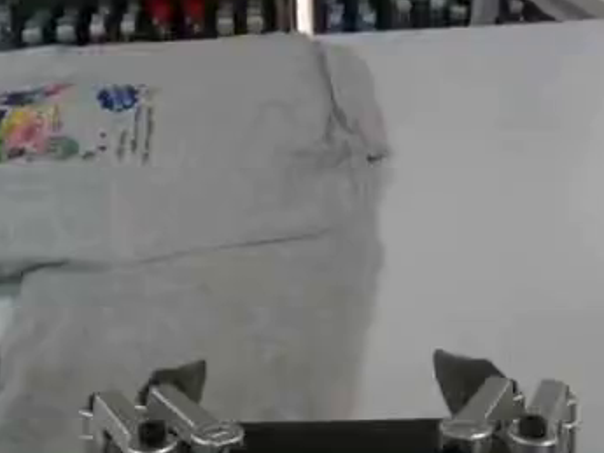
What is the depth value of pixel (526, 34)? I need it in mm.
around 622 mm
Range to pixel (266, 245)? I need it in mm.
around 340 mm
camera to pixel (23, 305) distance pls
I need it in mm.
around 303 mm
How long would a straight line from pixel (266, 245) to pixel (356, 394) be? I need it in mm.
around 115 mm
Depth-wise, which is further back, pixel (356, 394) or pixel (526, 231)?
pixel (526, 231)
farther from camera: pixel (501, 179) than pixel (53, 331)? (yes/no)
yes
